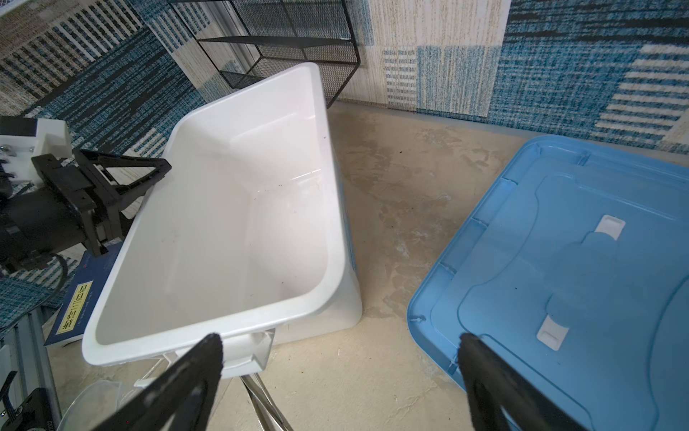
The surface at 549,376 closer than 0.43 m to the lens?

Yep

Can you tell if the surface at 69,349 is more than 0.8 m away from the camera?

Nope

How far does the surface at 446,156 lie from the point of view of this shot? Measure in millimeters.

400 mm

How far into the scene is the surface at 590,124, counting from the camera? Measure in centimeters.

35.3 cm

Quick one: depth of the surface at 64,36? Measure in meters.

0.449 m

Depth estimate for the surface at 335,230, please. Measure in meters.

0.186 m

